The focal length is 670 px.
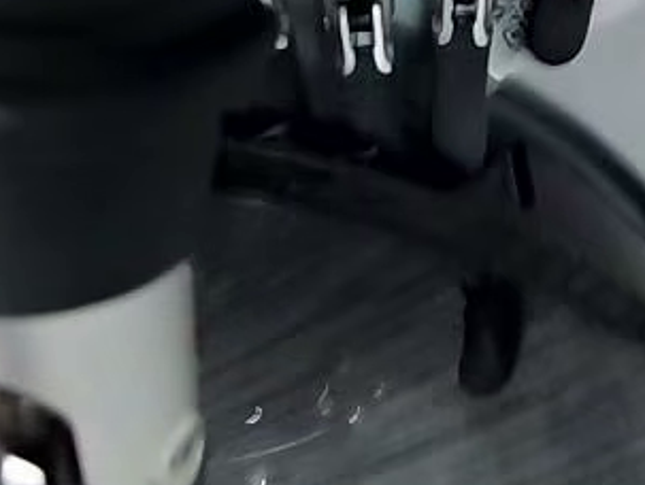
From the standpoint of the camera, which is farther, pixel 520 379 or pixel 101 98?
pixel 520 379

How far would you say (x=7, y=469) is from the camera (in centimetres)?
8.1

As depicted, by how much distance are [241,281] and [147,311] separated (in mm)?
113

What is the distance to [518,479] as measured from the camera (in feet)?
0.85

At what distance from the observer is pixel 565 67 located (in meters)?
0.19

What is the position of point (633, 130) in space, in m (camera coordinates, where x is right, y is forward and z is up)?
(0.095, 0.196, 0.034)

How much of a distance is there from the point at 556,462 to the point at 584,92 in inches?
5.46

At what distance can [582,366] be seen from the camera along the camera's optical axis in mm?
201

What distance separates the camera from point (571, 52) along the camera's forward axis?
0.18m

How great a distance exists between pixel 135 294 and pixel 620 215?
16.9 centimetres

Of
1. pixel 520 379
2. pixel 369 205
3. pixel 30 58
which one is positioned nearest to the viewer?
pixel 30 58

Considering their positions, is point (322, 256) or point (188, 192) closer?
point (188, 192)

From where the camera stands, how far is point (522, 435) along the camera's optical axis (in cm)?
23.4

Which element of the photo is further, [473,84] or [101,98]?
[473,84]

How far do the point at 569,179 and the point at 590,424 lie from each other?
91 mm

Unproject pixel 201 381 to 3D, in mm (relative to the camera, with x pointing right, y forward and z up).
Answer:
(-39, 228, -45)

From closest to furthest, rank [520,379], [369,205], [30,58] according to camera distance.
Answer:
[30,58] → [369,205] → [520,379]

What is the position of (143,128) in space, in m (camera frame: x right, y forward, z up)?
(-0.015, 0.059, 0.010)

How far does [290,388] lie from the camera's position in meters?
0.23

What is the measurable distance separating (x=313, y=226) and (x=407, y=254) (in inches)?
0.99

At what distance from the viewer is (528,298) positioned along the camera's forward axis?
0.18m

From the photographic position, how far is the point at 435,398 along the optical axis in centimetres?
22.4

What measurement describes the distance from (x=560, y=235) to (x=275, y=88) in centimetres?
8.2
